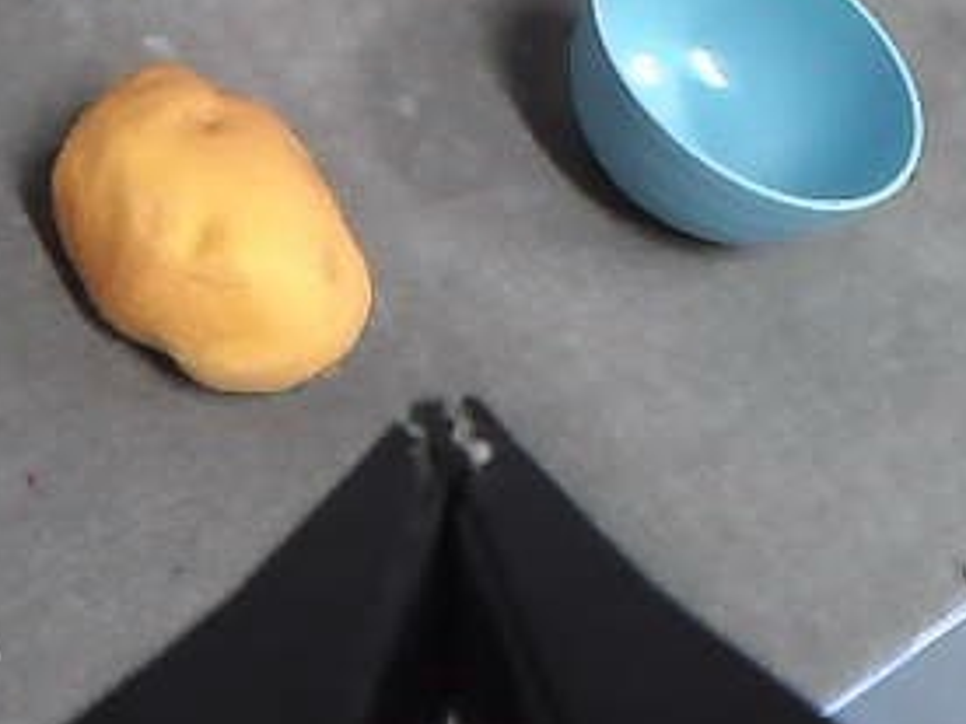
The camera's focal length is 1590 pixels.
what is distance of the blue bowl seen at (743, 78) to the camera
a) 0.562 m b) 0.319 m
a
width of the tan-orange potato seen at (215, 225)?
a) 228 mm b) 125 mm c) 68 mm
c
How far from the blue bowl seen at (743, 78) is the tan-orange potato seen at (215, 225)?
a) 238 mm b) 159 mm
a
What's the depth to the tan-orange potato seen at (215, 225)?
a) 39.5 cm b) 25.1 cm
a
